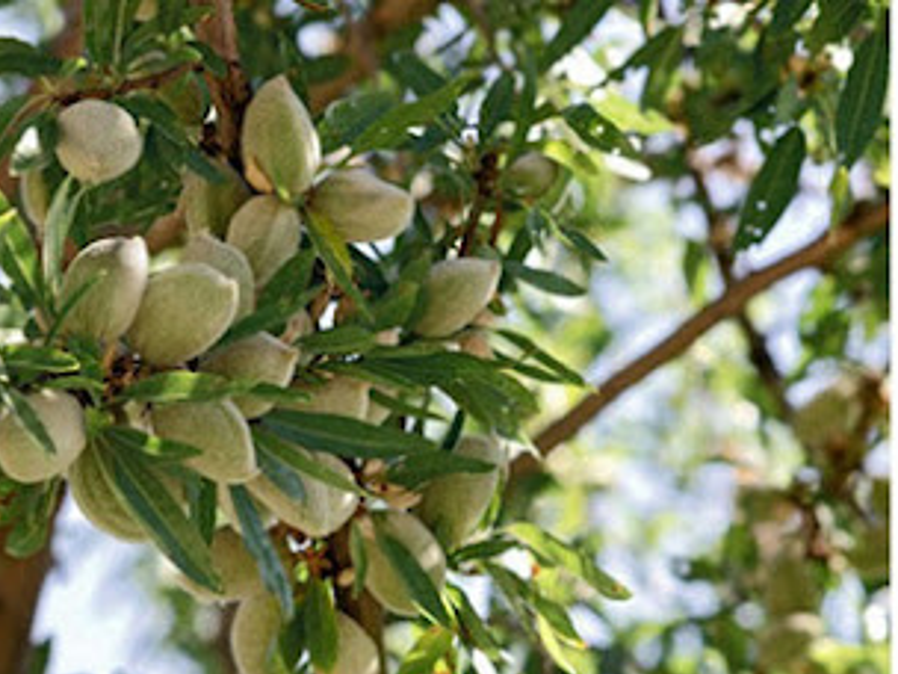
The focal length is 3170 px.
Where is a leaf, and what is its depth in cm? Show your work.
Position in the image: (344, 436)
Edges: (264, 421), (435, 447)
Size in pixels = √((435 − 264)² + (447 − 421)²) = 173 px
Actual size ≈ 5.0 cm
Distance = focal length × actual size / size in pixels = 3170 × 5.0 / 173 = 91.6 cm
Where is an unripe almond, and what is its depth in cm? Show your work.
Position in the image: (279, 140)
Edges: (273, 81), (288, 199)
Size in pixels = √((288 − 273)² + (199 − 81)²) = 119 px
Actual size ≈ 3.6 cm
Distance = focal length × actual size / size in pixels = 3170 × 3.6 / 119 = 95.9 cm
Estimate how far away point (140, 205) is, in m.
1.070
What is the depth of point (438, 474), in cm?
102.4
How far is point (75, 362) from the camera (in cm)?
85.4
